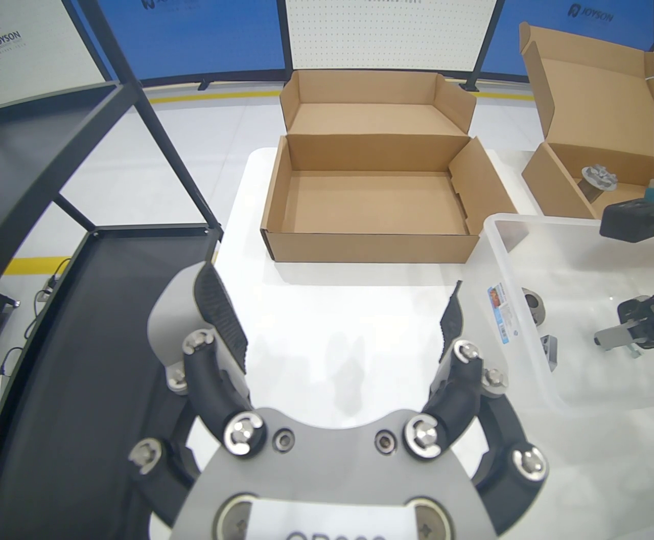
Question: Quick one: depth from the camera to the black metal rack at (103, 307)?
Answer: About 52.4 centimetres.

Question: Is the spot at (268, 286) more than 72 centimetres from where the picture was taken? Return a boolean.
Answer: False

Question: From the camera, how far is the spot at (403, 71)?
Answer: About 49.7 centimetres.

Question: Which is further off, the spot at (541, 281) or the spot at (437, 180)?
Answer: The spot at (437, 180).

